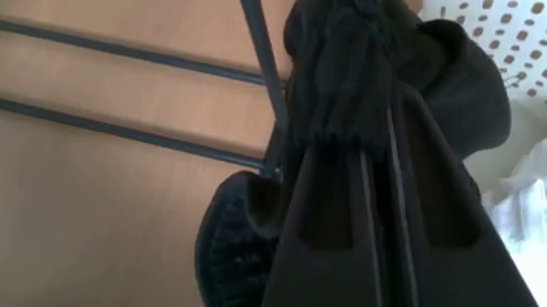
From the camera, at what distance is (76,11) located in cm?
109.7

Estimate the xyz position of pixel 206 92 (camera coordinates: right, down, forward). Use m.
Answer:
(-0.128, -0.120, 0.995)

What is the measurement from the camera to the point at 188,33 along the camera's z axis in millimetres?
1047

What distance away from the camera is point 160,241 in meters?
0.908

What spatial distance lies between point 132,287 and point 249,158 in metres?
0.289

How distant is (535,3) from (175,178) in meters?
0.665

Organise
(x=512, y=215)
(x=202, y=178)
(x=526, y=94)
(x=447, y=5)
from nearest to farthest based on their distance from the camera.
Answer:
(x=512, y=215) → (x=447, y=5) → (x=526, y=94) → (x=202, y=178)

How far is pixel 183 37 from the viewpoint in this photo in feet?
3.424

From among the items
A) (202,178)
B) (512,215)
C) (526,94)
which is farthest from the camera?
(202,178)

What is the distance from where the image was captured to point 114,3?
109.3cm

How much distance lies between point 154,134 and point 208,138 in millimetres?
104

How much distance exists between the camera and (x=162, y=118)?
0.987 m

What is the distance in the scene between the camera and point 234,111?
0.973 m

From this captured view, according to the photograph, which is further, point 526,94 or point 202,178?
point 202,178

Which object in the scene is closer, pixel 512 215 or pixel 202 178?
pixel 512 215

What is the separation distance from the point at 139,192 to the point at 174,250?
128 millimetres

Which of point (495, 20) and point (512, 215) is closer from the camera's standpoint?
point (512, 215)

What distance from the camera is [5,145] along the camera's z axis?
3.308 feet

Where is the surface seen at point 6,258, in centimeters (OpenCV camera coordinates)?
(-45.6, 17.9, 93.5)

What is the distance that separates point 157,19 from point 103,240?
45.9 centimetres

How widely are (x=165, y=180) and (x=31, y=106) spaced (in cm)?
30.8

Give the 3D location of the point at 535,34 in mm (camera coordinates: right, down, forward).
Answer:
(391, -177, 696)

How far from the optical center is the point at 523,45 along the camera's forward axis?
2.376ft
